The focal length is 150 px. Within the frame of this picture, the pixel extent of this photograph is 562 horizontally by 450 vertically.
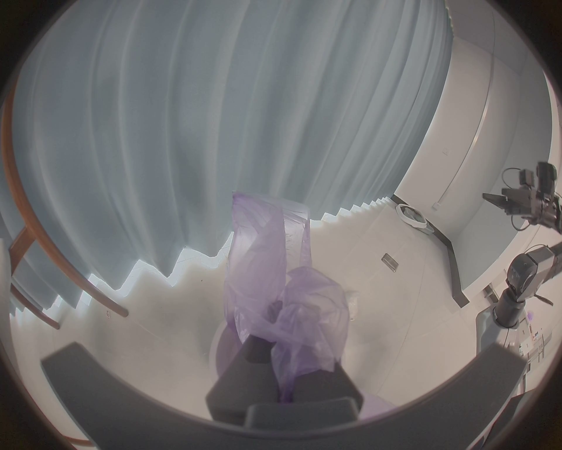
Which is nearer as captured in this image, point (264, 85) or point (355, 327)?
point (264, 85)

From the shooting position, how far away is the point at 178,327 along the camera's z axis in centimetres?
34.3

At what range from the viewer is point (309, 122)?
487mm

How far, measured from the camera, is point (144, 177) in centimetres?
24.4

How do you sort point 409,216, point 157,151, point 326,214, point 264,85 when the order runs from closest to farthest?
point 157,151
point 264,85
point 326,214
point 409,216

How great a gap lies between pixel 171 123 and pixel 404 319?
1.100 m

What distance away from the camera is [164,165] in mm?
302

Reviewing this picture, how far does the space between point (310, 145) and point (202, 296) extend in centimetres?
66.0

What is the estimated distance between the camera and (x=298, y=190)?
25.58 inches

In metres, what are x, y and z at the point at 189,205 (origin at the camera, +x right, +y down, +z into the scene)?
(-0.263, -0.059, 0.399)

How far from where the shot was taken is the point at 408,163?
1371 millimetres

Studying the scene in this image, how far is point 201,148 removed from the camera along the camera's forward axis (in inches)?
11.50

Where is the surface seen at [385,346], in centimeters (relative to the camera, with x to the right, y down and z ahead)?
(41.5, 47.5, 41.9)

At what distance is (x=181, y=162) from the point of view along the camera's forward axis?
320 mm

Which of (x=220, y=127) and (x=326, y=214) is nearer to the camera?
(x=220, y=127)

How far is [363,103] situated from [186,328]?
104.4 centimetres

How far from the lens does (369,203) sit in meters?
1.326

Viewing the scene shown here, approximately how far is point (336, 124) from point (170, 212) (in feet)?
2.023

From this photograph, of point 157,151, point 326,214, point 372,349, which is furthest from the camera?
point 326,214

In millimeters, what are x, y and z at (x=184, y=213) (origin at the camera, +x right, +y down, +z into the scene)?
(-296, -38, 420)

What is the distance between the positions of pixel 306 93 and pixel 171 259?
63.3cm

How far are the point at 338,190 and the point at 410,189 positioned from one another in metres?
1.545

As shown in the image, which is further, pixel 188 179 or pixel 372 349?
pixel 372 349
